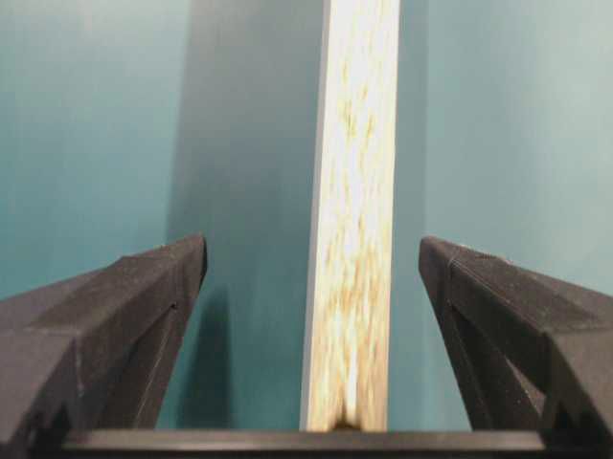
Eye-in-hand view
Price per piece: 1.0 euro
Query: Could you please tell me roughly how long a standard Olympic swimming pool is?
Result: A standard Olympic swimming pool is 50 metres long.
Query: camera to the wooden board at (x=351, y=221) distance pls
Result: 5.5in
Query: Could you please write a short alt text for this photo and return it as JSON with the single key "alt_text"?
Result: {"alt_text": "A pale wooden strip between two dark gripper jaws, above a teal surface"}
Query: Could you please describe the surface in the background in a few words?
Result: A plain blue-green surface
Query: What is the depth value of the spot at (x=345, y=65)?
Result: 5.9in
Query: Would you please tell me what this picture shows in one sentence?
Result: The picture shows a long, light-coloured piece of wood lying between the two dark jaws of a gripper on a blue-green surface.
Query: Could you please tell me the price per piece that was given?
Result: 1.0 euro
